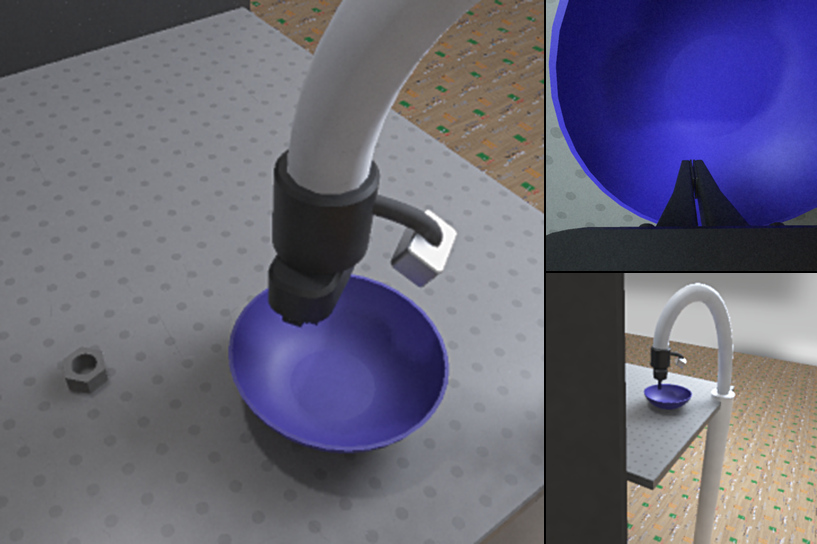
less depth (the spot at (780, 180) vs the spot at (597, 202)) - The spot at (780, 180)
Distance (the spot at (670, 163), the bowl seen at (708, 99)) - 2.1 inches
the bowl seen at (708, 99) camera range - 5.5 inches
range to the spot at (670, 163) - 5.9 inches
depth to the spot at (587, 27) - 3.5 inches
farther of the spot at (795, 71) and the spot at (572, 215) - The spot at (572, 215)
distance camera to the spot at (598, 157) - 4.6 inches
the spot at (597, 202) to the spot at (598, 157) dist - 3.5 inches
